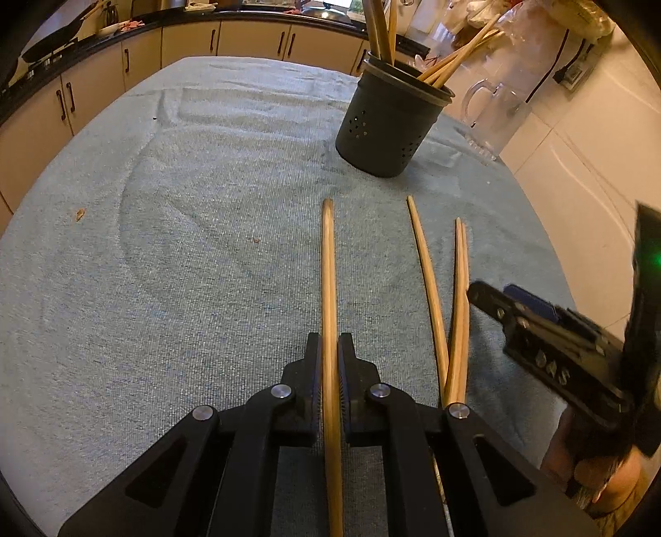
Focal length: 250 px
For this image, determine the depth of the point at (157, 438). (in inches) 3.2
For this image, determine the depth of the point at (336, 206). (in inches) 7.2
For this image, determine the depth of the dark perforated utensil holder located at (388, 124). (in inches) 6.8
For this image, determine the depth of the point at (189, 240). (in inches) 5.3
